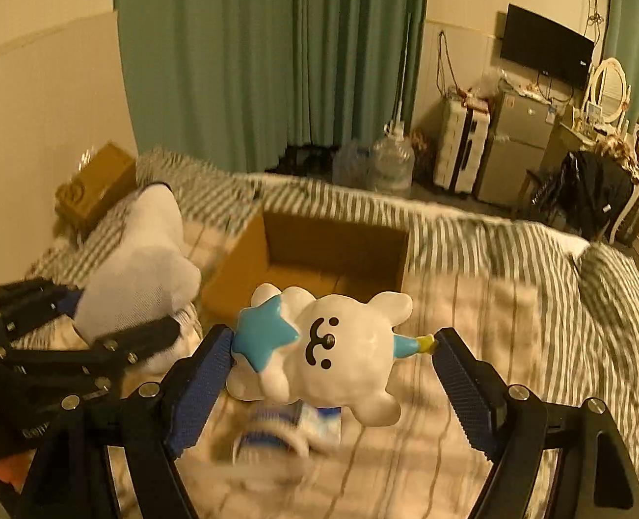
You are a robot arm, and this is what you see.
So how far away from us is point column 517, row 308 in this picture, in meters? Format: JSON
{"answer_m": 0.355}
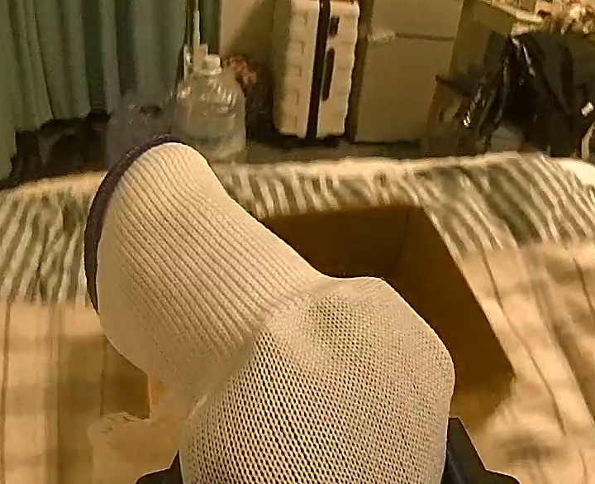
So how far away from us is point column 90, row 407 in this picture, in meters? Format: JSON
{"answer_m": 0.355}
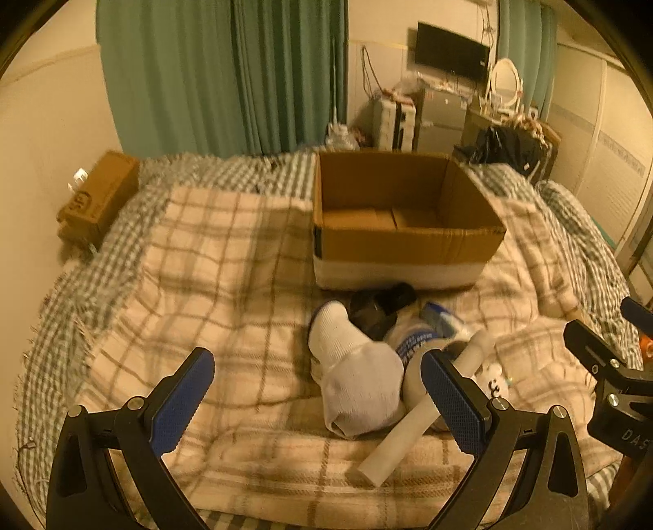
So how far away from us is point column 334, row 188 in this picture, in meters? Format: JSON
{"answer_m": 0.376}
